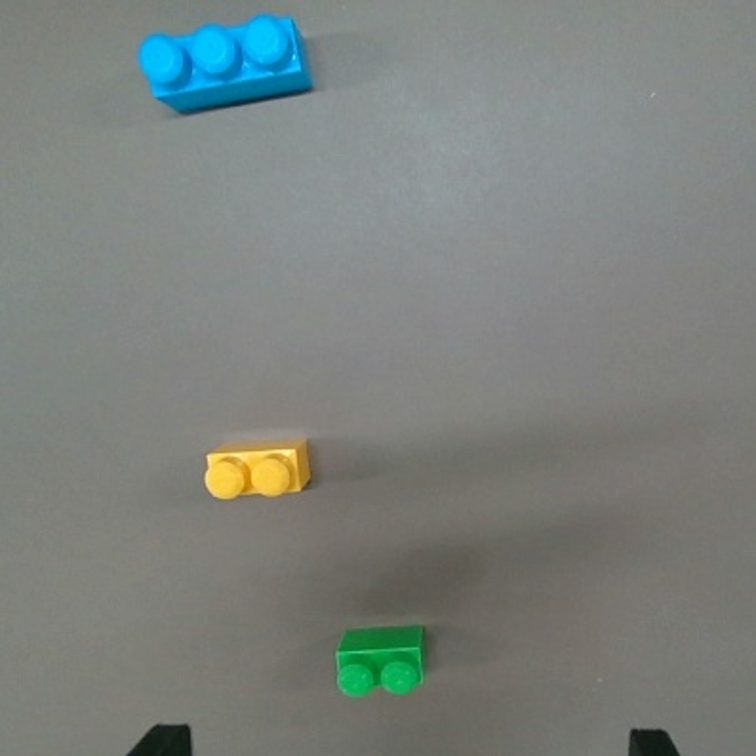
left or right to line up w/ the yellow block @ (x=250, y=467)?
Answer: left
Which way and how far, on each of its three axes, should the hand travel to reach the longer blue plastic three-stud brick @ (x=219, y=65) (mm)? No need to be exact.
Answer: left 135 / up 277 / forward 300
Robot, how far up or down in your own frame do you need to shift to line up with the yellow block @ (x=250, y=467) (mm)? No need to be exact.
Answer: up 30
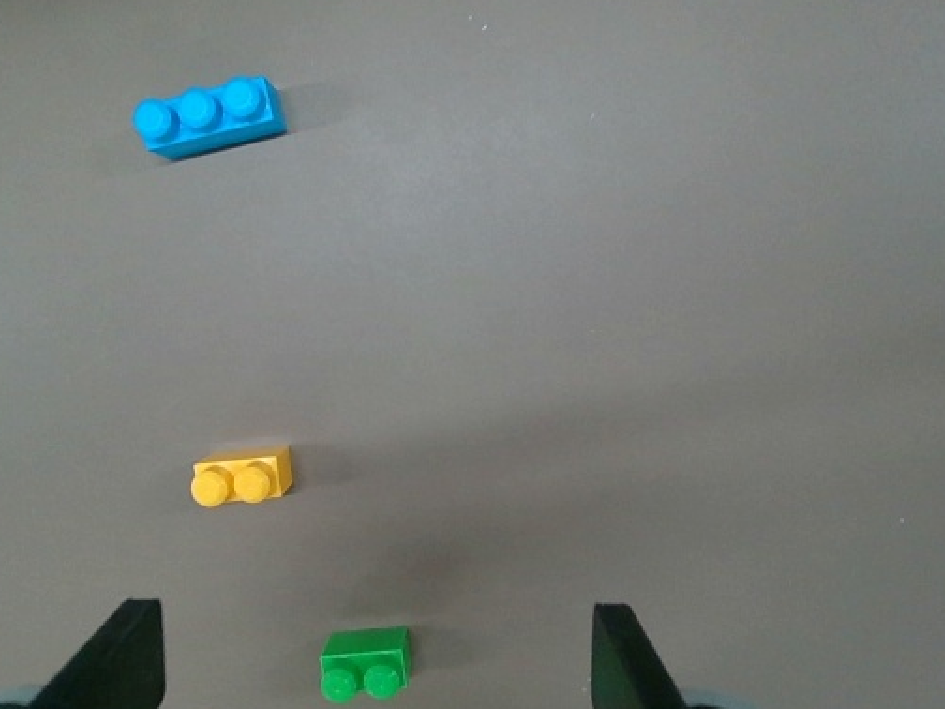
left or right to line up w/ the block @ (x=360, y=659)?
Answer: left
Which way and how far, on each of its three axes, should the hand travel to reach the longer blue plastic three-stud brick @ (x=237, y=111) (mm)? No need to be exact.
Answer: left 121 / up 192 / forward 351
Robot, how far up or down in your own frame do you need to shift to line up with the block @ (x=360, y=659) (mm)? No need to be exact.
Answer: down 202
